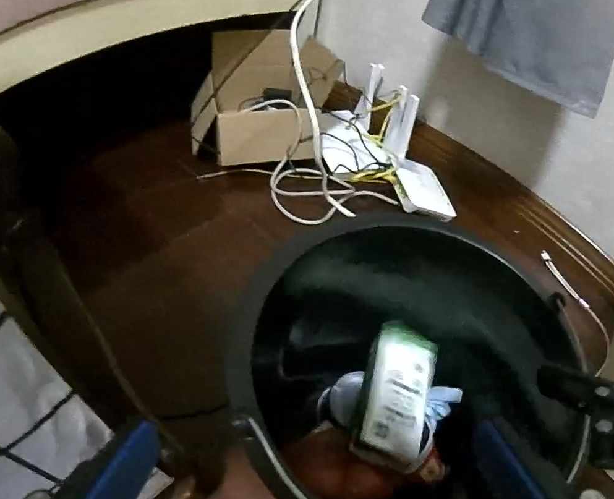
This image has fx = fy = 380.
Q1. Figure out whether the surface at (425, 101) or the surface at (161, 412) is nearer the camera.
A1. the surface at (161, 412)

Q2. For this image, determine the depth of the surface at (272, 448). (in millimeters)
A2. 155 mm

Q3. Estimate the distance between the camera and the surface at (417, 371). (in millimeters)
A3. 313 mm

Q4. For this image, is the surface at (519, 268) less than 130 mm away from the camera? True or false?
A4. false

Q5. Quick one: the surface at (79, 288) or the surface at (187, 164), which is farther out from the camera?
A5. the surface at (187, 164)

